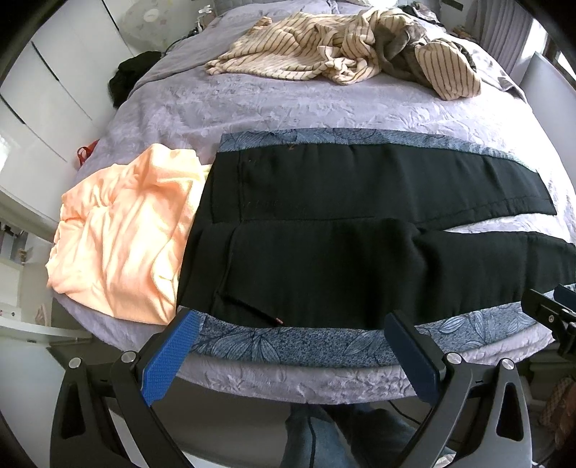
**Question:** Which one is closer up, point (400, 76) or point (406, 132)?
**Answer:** point (406, 132)

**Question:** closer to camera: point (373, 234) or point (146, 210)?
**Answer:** point (373, 234)

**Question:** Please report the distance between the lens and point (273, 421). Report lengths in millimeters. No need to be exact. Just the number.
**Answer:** 736

